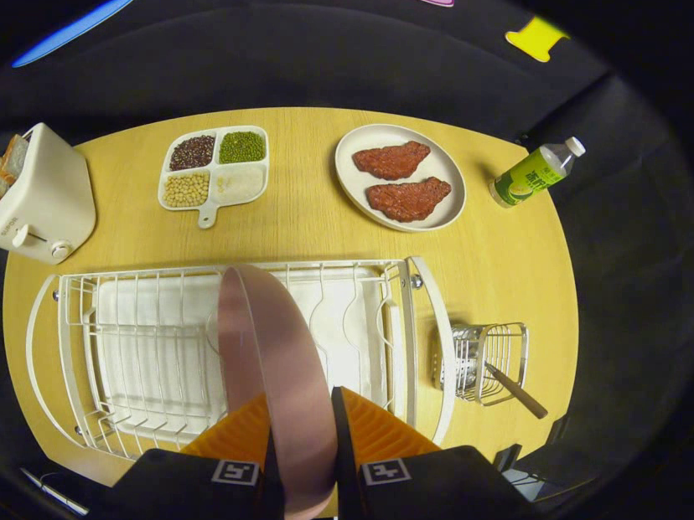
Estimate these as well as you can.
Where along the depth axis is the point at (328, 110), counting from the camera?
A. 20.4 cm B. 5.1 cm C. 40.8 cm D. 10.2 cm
C
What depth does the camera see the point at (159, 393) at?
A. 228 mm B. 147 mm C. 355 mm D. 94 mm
A
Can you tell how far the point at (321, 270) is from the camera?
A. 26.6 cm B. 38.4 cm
A
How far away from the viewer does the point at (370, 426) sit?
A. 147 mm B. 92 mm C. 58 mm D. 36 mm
B
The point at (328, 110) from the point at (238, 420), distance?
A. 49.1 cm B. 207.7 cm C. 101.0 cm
A
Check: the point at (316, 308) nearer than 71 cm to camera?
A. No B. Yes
B
